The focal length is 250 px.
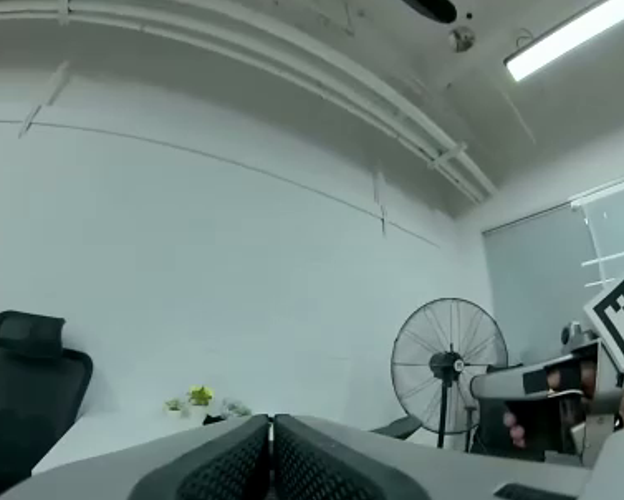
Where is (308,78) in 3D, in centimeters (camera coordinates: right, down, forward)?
(1.1, -129.6, 177.4)

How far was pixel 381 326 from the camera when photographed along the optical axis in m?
1.88

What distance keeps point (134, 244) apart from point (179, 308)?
41.8 cm

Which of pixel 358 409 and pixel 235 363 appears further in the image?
pixel 358 409

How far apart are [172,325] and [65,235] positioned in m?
0.74

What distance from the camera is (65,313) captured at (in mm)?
802

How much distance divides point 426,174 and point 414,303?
77.61 inches

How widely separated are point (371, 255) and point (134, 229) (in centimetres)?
171.7

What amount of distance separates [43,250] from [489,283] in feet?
12.87

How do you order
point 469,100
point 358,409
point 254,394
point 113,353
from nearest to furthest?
point 113,353
point 254,394
point 358,409
point 469,100

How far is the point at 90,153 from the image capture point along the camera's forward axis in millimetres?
1112

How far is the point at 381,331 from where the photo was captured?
6.137ft

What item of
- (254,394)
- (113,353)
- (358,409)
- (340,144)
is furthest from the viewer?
(340,144)

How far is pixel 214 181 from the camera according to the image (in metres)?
1.51

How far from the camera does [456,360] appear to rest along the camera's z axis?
1502 mm

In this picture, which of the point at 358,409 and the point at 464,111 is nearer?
the point at 358,409

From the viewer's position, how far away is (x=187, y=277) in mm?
1204

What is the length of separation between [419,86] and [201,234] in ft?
8.99

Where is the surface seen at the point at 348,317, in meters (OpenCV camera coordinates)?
(0.263, 0.463, 1.727)

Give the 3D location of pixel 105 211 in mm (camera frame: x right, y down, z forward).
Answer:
(-1072, -247, 1068)

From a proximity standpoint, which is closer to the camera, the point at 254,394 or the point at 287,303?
the point at 254,394

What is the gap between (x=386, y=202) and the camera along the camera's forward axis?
251.2cm

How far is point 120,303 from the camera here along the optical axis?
967mm
